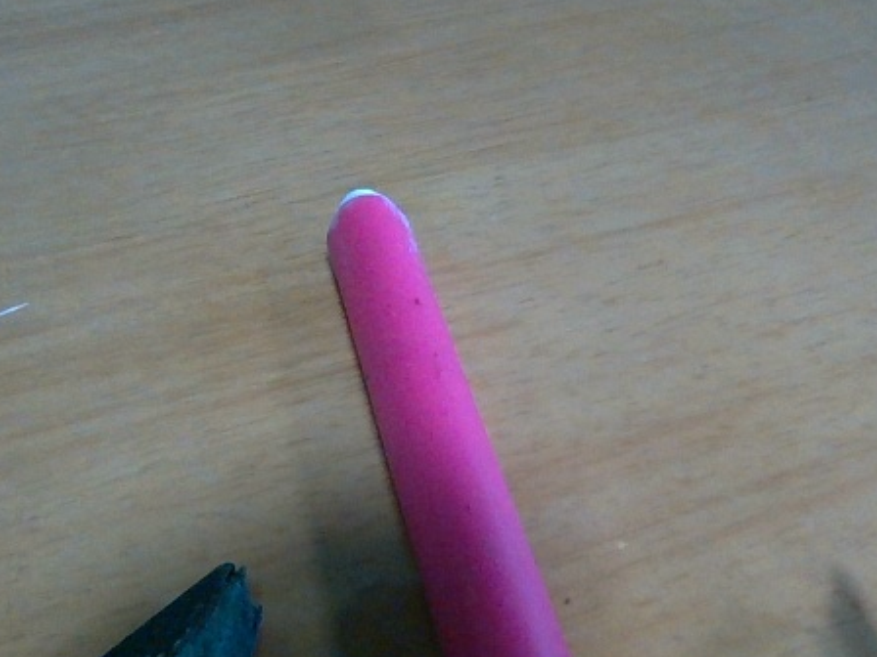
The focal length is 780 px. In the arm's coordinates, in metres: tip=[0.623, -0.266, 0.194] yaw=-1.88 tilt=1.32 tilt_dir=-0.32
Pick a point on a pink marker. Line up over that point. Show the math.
Pink marker: at (447, 472)
Where the gripper would land: (555, 607)
Offset right in the image ≈ -0.015 m
Offset up in the image ≈ 0.019 m
Image right, in the arm's axes = (cos(yaw), sin(yaw)) = (cos(-1.88), sin(-1.88)) = (-0.304, -0.953)
Image up, in the arm's axes = (-sin(yaw), cos(yaw)) = (0.953, -0.304)
Move = offset right · image right + offset up · image up = -0.015 · (-0.304, -0.953) + 0.019 · (0.953, -0.304) = (0.023, 0.009) m
Target = tip + move = (0.623, -0.266) + (0.023, 0.009) = (0.646, -0.257) m
Distance to move = √(0.023² + 0.009²) = 0.025 m
Lined up to begin with (within 0.02 m)? 0.025 ≥ 0.02, so no
